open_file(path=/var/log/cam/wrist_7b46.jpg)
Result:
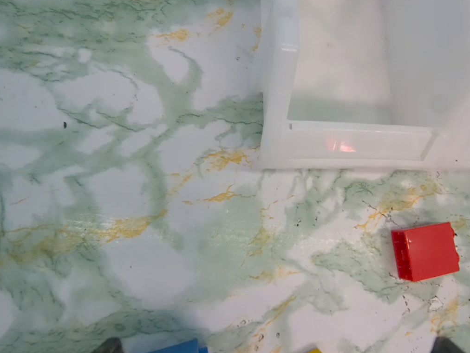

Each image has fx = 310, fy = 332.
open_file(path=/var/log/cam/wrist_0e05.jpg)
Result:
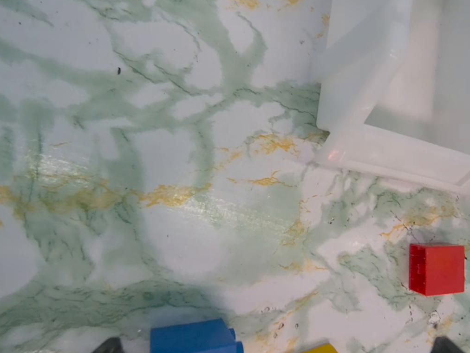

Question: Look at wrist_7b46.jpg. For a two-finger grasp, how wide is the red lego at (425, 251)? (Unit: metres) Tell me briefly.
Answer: The red lego at (425, 251) has a width of 0.042 m.

